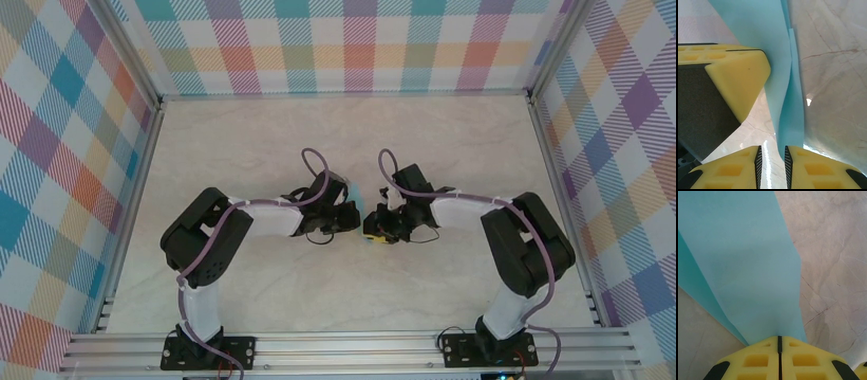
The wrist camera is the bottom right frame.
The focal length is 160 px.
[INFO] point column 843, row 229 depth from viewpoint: 13cm
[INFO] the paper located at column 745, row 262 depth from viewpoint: 8cm
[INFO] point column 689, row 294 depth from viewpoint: 7cm
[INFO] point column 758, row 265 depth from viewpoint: 9cm
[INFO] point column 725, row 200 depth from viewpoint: 8cm
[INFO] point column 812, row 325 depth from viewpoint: 11cm
